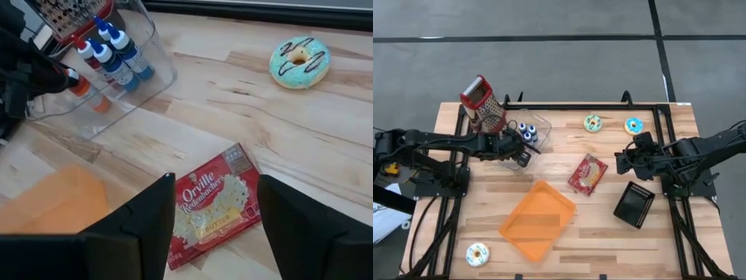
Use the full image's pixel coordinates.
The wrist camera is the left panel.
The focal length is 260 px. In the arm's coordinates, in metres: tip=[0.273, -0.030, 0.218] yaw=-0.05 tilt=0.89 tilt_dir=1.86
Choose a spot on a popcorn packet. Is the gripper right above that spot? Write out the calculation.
Popcorn packet: at (212, 203)
Where the gripper would land: (278, 238)
Offset right in the image ≈ -0.076 m
Offset up in the image ≈ 0.044 m
Image right, in the arm's axes = (cos(yaw), sin(yaw)) = (cos(-0.05), sin(-0.05)) = (0.999, -0.050)
Image up, in the arm's axes = (-sin(yaw), cos(yaw)) = (0.050, 0.999)
Move = offset right * image right + offset up * image up = -0.076 * (0.999, -0.050) + 0.044 * (0.050, 0.999) = (-0.074, 0.048) m
Target = tip + move = (0.273, -0.030) + (-0.074, 0.048) = (0.199, 0.018) m
Distance to move = sqrt((-0.074)^2 + 0.048^2) = 0.088 m
Lined up (within 0.02 m)? 0.088 >= 0.02, so no
